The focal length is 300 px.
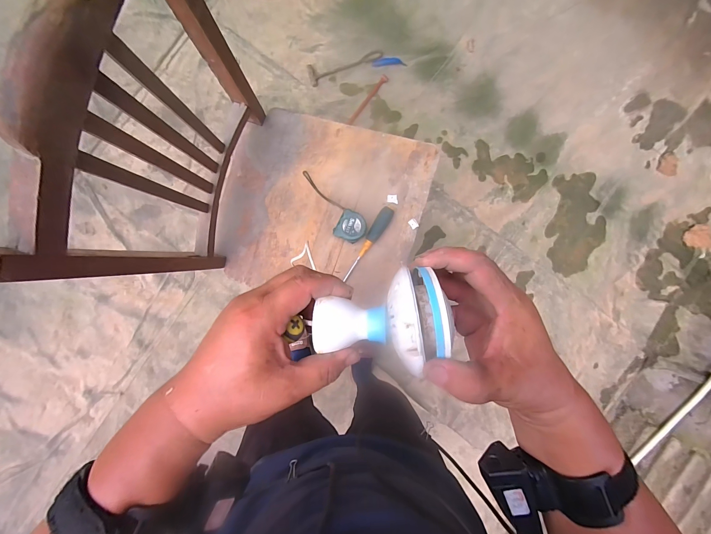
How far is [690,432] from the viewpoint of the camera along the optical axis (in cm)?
114.7

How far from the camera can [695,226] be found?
122.8cm

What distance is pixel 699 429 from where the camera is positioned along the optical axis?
1.140m

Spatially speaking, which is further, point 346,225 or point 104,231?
point 104,231

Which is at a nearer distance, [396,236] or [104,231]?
[396,236]

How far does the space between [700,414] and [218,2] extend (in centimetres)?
235.9

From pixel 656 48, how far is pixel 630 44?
95 millimetres

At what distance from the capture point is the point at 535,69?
1147 millimetres

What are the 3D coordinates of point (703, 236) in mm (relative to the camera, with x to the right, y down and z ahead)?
(1433, -124, 1233)

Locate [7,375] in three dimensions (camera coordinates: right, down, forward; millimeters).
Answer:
(-1209, 376, 1041)

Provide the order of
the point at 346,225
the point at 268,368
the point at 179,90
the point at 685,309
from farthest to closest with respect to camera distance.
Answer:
the point at 685,309
the point at 179,90
the point at 346,225
the point at 268,368

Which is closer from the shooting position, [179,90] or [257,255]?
[257,255]

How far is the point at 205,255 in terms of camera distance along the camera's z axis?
58.2 cm

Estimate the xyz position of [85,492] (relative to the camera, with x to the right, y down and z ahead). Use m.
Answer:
(-0.163, 0.136, 0.181)

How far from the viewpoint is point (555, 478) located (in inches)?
9.24

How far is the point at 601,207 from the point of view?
1.224 m

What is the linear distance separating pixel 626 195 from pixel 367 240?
4.059 ft

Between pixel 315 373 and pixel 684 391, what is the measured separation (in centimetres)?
167.3

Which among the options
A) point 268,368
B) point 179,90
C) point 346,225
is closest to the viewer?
point 268,368

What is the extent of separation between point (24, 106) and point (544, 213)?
1422 mm

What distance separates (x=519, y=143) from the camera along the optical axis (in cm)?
118.7

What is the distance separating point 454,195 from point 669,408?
1187 mm

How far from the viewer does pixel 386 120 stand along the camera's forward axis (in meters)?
1.124
